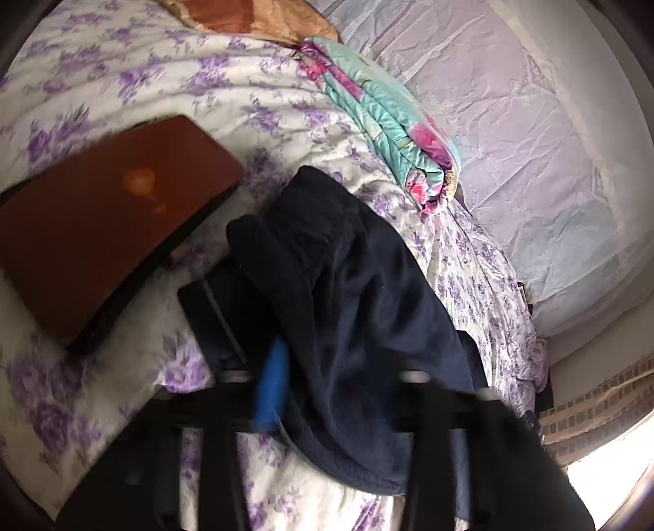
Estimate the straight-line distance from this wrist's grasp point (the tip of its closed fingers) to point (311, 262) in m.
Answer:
0.04

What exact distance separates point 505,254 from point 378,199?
2.305 ft

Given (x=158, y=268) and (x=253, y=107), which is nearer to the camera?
(x=158, y=268)

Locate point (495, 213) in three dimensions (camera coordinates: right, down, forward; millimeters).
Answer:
(586, -193, 710)

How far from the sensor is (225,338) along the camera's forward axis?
0.10 m

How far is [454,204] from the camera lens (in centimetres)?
73.9

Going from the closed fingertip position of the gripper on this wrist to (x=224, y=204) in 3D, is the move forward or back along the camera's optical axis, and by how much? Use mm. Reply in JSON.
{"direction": "forward", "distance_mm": 23}

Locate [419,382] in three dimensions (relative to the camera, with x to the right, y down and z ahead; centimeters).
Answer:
(3.1, 3.6, 7.1)

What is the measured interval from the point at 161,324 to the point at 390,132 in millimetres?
450

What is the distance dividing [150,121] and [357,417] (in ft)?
0.72

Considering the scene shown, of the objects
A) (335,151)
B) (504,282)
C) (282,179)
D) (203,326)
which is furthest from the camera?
(504,282)

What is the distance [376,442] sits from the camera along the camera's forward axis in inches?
4.52

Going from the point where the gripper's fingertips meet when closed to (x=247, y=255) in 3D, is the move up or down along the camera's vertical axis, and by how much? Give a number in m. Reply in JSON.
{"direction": "up", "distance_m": 0.041}

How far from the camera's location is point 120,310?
78 millimetres

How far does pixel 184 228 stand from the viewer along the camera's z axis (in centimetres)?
11.2

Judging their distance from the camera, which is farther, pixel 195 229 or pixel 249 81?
pixel 249 81

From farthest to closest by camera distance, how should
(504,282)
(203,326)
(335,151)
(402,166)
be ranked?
(504,282) > (402,166) > (335,151) > (203,326)

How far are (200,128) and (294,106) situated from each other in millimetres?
175

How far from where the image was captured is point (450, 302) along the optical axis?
15.63 inches

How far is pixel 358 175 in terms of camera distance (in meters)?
0.31

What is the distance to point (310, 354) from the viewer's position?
105mm

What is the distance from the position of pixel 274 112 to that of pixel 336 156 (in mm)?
95

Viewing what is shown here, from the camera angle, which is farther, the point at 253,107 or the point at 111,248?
the point at 253,107

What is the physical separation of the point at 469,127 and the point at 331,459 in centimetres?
88.1

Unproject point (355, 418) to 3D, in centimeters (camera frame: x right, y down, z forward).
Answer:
(1.6, 7.8, 11.6)

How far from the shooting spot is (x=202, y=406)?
0.06 m

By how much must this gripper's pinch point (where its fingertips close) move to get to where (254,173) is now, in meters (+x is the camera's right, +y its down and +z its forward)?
(-0.055, -0.110, 0.051)
